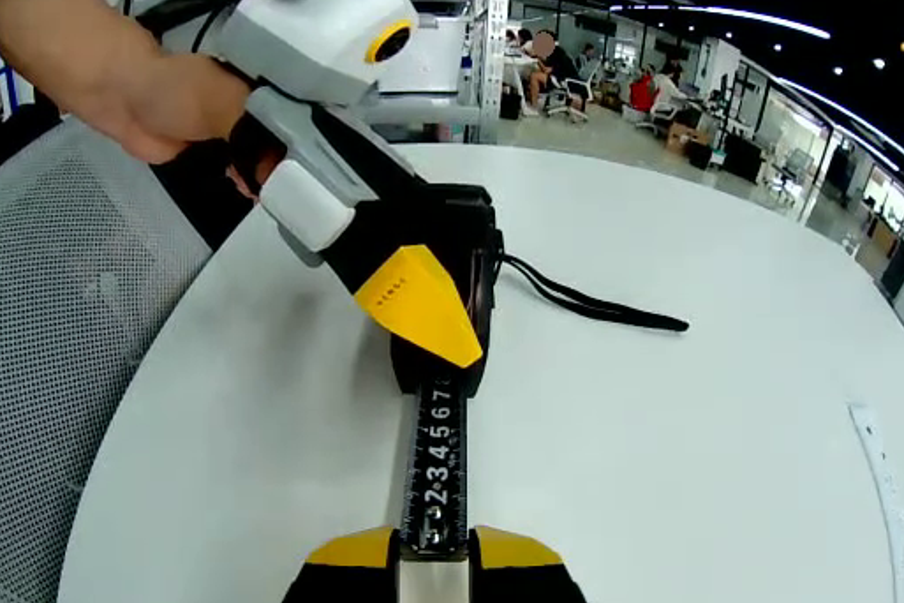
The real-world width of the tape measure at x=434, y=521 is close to 0.021 m.
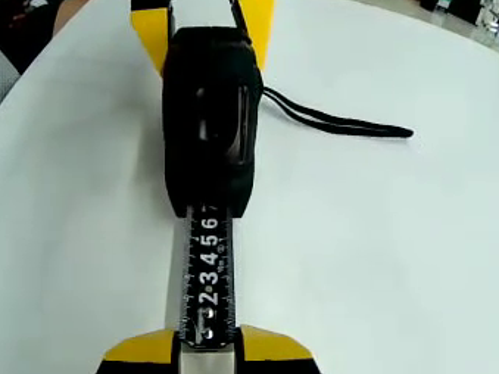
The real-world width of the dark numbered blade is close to 0.021 m.
